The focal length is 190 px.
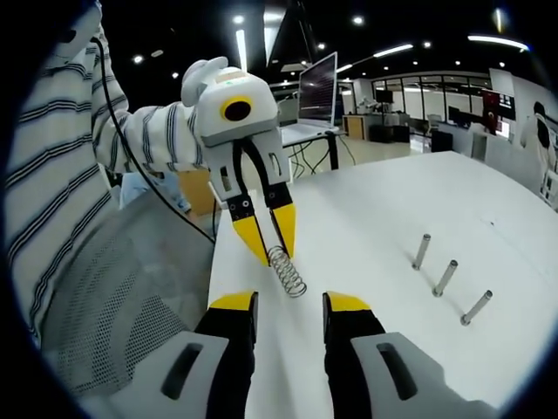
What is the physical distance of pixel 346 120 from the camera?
466.6cm

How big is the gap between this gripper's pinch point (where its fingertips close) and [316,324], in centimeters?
9.7

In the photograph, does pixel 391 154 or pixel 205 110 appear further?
pixel 391 154

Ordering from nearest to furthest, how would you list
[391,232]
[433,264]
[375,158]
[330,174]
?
[433,264]
[391,232]
[330,174]
[375,158]

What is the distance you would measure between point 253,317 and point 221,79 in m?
0.167

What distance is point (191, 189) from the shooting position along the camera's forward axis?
1979 millimetres

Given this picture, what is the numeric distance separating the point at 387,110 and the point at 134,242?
18.847 feet

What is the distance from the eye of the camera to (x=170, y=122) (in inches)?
7.84

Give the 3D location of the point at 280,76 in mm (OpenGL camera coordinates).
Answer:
(-195, 4327, -4686)

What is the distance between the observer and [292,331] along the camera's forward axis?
0.184 meters

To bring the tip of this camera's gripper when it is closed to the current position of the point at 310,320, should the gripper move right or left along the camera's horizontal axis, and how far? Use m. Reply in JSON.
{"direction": "right", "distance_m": 0.025}

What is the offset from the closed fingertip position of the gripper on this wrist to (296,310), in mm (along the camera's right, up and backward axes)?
(9, -59, -83)

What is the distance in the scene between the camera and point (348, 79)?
181.86 inches

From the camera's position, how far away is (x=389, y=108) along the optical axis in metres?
4.118

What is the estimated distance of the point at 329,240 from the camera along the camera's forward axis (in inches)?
12.34

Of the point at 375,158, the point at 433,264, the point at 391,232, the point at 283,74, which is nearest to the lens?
the point at 433,264

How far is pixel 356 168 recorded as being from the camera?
1.971ft

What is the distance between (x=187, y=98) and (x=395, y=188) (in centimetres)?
49.2

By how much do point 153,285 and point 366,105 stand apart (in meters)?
5.970

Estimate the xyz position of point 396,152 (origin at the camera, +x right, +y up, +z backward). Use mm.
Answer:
(2297, 1277, -3235)

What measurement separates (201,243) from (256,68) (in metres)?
5.503

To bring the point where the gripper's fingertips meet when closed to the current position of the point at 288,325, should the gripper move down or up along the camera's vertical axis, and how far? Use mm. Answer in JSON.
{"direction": "down", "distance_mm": 72}

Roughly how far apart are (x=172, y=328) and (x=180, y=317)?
0.088 feet

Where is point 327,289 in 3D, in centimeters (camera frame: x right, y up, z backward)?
(5.4, -10.1, -22.8)

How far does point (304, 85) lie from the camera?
2.026 feet

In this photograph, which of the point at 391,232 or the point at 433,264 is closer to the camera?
the point at 433,264

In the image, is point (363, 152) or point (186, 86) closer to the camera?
point (186, 86)
